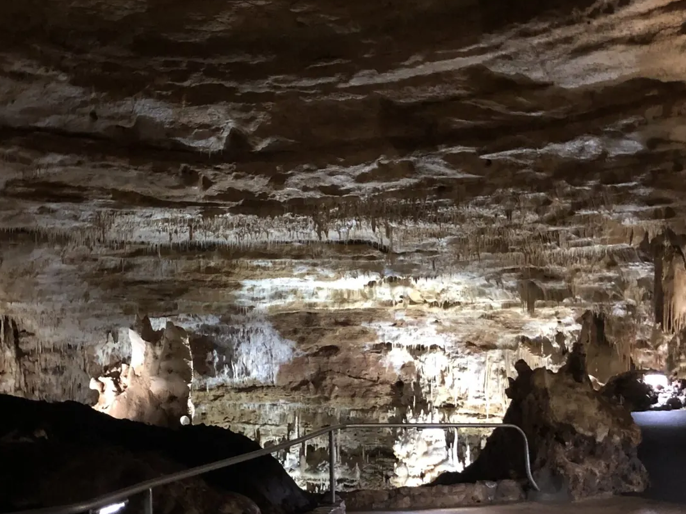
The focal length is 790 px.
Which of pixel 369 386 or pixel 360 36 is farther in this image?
pixel 369 386

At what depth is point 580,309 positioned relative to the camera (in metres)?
18.2

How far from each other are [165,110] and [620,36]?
191 inches

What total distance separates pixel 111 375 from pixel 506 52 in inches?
729

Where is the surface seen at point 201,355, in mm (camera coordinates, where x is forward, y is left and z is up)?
(21652, 3950, -2756)

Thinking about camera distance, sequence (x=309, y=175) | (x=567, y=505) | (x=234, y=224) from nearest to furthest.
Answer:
(x=567, y=505)
(x=309, y=175)
(x=234, y=224)

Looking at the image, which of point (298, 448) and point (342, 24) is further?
point (298, 448)

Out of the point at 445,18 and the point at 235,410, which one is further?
the point at 235,410

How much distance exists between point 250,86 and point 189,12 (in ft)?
3.53

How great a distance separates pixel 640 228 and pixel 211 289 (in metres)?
9.11

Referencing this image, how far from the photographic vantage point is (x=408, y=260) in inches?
575

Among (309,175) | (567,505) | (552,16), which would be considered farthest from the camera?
(309,175)

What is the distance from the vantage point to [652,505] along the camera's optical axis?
8.90m

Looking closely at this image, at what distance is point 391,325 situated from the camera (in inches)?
790

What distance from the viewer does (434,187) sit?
34.9 ft

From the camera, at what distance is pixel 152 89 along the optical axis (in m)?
8.63

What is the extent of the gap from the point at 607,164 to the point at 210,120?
15.7 feet

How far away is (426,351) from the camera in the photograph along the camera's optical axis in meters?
21.5

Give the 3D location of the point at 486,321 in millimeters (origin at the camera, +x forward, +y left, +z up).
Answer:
(19637, -3567, -1614)

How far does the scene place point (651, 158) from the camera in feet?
31.1

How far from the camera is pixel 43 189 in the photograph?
1067 centimetres

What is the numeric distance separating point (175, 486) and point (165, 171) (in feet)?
16.0

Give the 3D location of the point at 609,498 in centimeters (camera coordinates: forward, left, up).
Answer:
(928, -318, -290)
